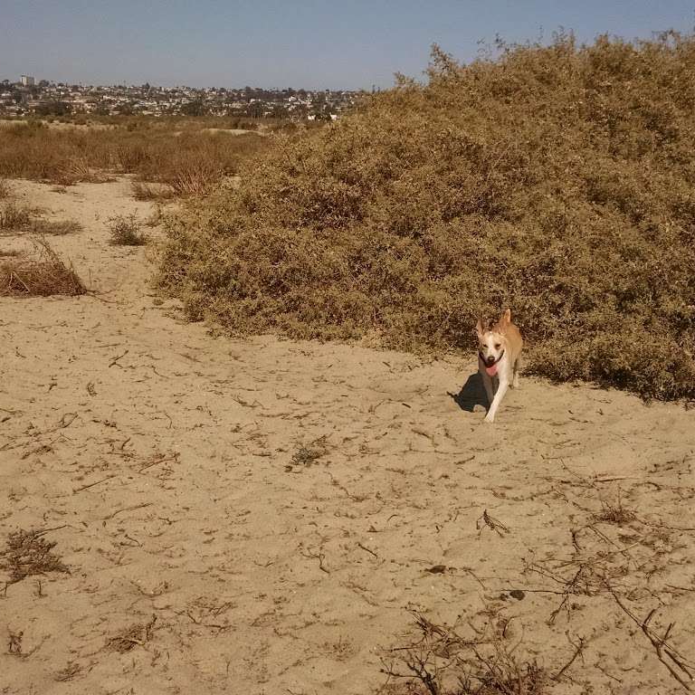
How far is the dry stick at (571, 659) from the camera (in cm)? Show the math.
Opposite edges: (585, 637), (555, 681)
Real span: about 23.4 cm
Span in pixels = sqrt((585 - 555)^2 + (681 - 637)^2) = 53 px
Focal length: about 610 px
Distance = focal length * real span / span in pixels = 610 * 23.4 / 53 = 269.3 cm
